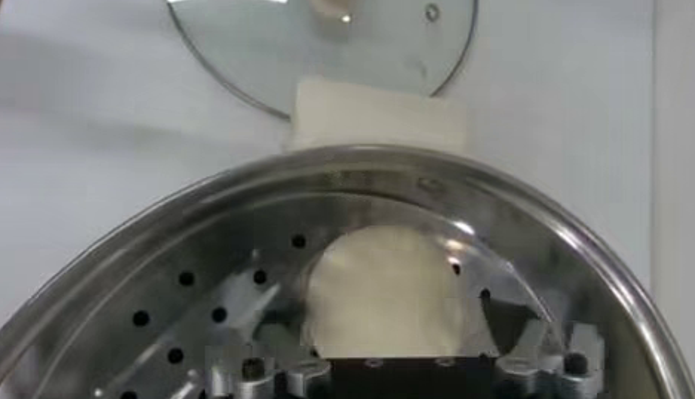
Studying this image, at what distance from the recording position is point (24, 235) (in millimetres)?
349

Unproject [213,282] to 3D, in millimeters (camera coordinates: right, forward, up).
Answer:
(-62, 231, -39)

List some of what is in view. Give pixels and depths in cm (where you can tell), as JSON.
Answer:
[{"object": "steamed baozi", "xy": [374, 289]}, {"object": "perforated tray", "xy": [147, 362], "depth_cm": 21.9}]

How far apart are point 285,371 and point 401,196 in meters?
0.114

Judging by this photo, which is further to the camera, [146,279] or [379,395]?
[146,279]

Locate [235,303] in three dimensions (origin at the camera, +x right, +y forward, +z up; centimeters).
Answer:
(-5.2, 23.3, -4.9)

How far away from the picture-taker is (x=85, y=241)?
35.8cm

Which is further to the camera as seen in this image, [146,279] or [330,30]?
[330,30]

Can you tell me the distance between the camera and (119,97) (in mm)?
378

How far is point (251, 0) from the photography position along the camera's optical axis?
412 mm

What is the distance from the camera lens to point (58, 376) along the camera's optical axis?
204mm

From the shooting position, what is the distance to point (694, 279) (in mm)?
438

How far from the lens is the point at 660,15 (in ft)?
1.716

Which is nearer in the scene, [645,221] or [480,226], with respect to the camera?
[480,226]

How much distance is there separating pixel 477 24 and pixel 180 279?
37.1 centimetres

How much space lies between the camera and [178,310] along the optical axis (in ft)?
0.739

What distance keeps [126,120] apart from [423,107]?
25.5 centimetres

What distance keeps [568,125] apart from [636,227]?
0.126 meters
